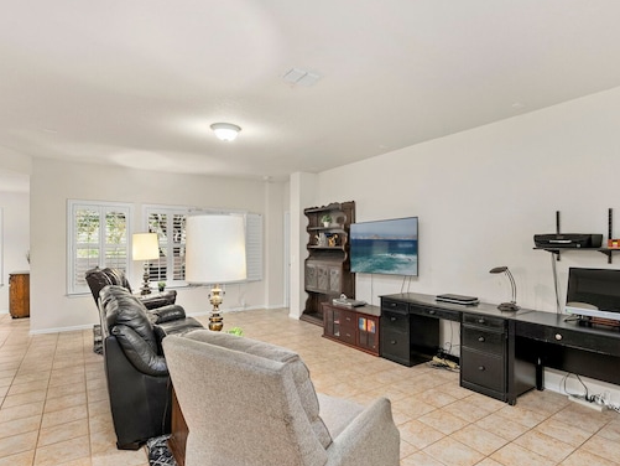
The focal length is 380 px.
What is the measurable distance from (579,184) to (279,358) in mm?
3300

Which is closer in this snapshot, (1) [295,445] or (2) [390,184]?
(1) [295,445]

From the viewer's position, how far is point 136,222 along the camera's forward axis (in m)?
6.57

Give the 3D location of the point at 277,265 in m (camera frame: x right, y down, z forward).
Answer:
(-0.66, 0.70, 7.88)

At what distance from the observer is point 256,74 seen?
2933 mm

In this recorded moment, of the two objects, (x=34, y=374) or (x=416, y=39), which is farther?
(x=34, y=374)

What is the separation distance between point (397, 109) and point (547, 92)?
4.16 ft

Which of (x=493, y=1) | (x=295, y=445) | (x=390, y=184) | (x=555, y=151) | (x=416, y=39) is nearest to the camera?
(x=295, y=445)

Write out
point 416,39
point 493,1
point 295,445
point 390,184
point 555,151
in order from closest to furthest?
point 295,445, point 493,1, point 416,39, point 555,151, point 390,184

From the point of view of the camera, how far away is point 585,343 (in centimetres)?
270

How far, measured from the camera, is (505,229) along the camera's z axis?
3.82m

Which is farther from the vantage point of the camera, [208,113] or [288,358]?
[208,113]

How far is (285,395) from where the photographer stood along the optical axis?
1.25m

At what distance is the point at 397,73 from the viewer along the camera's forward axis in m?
2.88

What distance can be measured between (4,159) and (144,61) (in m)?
3.84

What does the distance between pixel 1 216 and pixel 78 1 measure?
7.35 metres

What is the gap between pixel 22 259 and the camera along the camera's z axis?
775 cm

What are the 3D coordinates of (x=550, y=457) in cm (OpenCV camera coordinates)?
(155, 145, 233)

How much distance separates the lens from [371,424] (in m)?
1.67

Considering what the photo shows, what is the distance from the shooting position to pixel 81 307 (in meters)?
6.11

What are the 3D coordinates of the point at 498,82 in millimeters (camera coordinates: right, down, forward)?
(1514, -1204, 2984)

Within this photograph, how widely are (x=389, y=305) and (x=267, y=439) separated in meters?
3.23

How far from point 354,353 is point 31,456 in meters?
3.22
